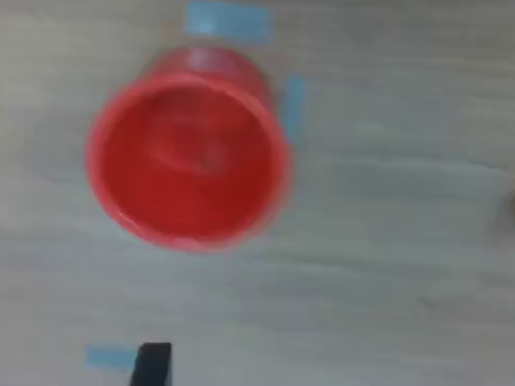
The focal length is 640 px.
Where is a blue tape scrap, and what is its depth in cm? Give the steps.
Position in the image: (209, 18)
Edge pixels: (185, 15), (271, 27)
Apparent size = sqrt((271 - 185)^2 + (27 - 15)^2) = 87 px
Real size: about 4.6 cm
Distance = focal length * real size / apparent size = 640 * 4.6 / 87 = 33.8 cm
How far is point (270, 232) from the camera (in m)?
0.397
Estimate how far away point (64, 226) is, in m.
0.405
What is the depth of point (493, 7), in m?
0.324
